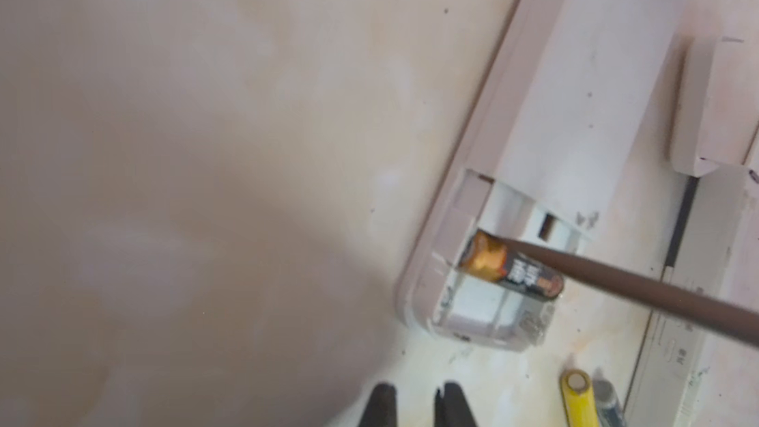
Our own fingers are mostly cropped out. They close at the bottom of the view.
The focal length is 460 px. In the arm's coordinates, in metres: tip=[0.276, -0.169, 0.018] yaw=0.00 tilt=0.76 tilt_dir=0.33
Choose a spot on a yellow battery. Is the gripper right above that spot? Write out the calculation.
Yellow battery: pixel (583, 415)
Going straight down, the gripper lands at: (374, 381)
Offset right in the picture ≈ 0.088 m
Offset up in the picture ≈ -0.056 m
Picture right, in the arm's axes = (cos(yaw), sin(yaw)) = (cos(0.00), sin(0.00)) = (1.000, 0.000)
Picture up, in the arm's axes = (-sin(yaw), cos(yaw)) = (0.000, 1.000)
Move = offset right * picture right + offset up * picture up = 0.088 * (1.000, 0.000) + (-0.056) * (0.000, 1.000) = (0.088, -0.056) m
Goal = tip + move = (0.276, -0.169) + (0.088, -0.056) = (0.364, -0.225) m
Distance to move = sqrt(0.088^2 + (-0.056)^2) = 0.104 m
Lined up (within 0.02 m)? 0.104 >= 0.02, so no
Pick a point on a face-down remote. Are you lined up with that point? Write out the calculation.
Face-down remote: pixel (577, 79)
Going straight down, the gripper lands at: (374, 381)
Offset right in the picture ≈ 0.046 m
Offset up in the picture ≈ 0.062 m
Picture right, in the arm's axes = (cos(yaw), sin(yaw)) = (cos(0.00), sin(0.00)) = (1.000, 0.000)
Picture up, in the arm's axes = (-sin(yaw), cos(yaw)) = (0.000, 1.000)
Move = offset right * picture right + offset up * picture up = 0.046 * (1.000, 0.000) + 0.062 * (0.000, 1.000) = (0.046, 0.062) m
Goal = tip + move = (0.276, -0.169) + (0.046, 0.062) = (0.322, -0.107) m
Distance to move = sqrt(0.046^2 + 0.062^2) = 0.077 m
Lined up (within 0.02 m)? 0.077 >= 0.02, so no
